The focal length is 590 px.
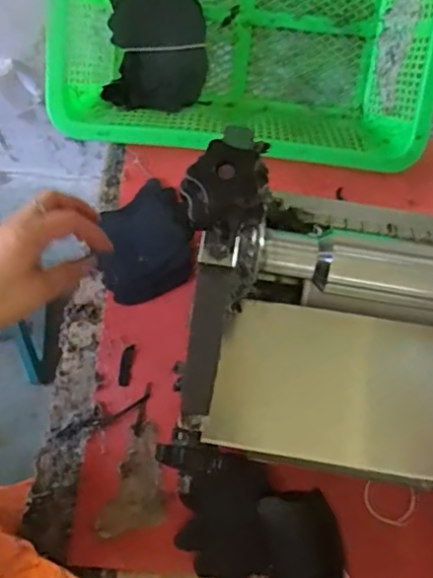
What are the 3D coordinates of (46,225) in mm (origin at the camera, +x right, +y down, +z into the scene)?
(-128, -48, 440)

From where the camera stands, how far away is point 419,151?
1.968 ft

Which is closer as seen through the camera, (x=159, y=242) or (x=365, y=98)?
(x=159, y=242)

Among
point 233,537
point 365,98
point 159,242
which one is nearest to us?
point 233,537

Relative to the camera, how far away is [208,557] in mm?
534

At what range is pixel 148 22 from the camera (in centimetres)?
62.6

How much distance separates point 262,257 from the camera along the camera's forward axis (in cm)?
38.8

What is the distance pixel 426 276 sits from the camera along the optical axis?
0.385 metres

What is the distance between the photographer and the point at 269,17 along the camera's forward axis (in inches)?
26.17

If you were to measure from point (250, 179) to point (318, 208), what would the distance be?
20.0 cm

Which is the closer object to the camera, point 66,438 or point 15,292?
point 15,292

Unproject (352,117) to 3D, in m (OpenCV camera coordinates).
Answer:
(0.162, -0.205, 0.695)

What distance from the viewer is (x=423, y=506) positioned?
560mm

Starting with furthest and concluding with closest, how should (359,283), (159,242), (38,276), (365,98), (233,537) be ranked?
(365,98), (159,242), (233,537), (38,276), (359,283)

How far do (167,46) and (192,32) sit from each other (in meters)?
0.033

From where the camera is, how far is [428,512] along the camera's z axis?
1.834 feet

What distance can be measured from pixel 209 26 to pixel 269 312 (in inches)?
16.14

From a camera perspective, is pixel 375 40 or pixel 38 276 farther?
pixel 375 40

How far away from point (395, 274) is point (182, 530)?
1.012 feet

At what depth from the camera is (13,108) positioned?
110.7 cm

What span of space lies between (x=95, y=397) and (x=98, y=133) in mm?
270

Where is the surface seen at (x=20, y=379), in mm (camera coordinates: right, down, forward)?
(-422, 192, 1281)

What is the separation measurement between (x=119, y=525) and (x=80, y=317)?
7.82 inches
